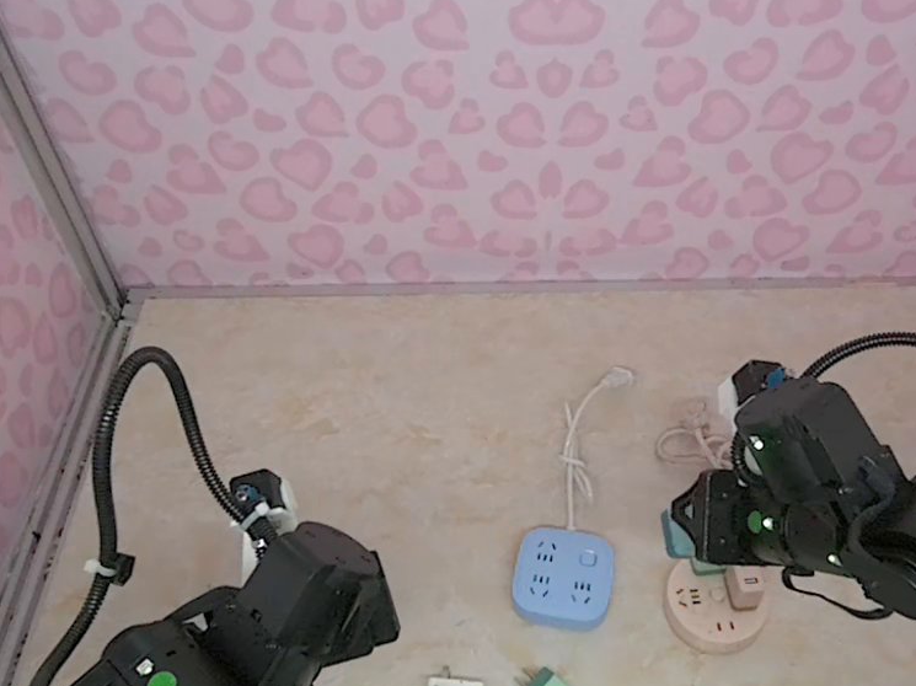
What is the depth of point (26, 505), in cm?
108.0
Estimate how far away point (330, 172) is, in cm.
112.8
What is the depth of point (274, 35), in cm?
99.0
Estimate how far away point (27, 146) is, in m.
1.054
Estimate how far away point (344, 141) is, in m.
1.092
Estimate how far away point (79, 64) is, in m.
1.009
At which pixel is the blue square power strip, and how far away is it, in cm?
(567, 577), 93.5 cm
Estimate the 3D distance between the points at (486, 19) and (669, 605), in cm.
64.1
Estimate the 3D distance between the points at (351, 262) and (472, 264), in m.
0.163
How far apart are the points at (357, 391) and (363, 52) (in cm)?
39.6
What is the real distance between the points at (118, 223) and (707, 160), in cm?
74.7
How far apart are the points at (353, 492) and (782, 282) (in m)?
0.643
